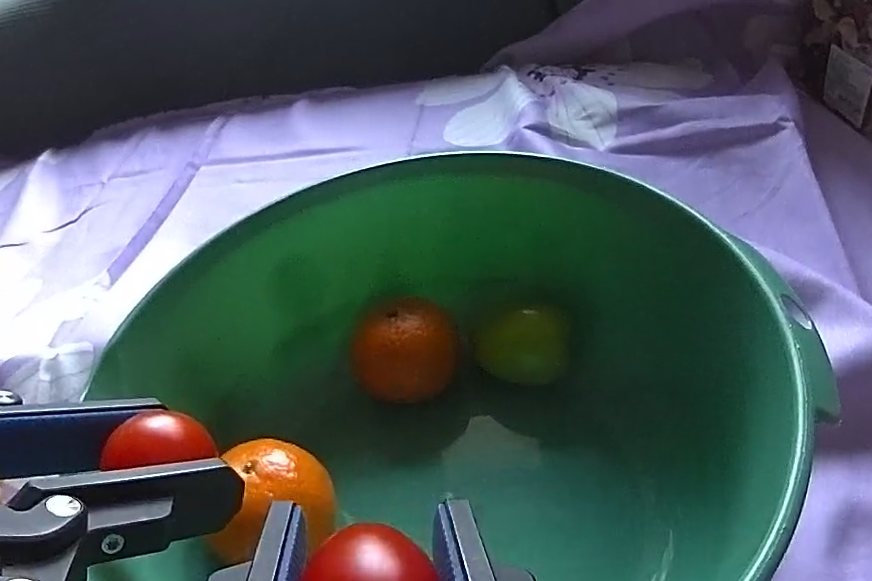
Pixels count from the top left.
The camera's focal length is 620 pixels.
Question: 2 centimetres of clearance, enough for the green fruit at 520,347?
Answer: no

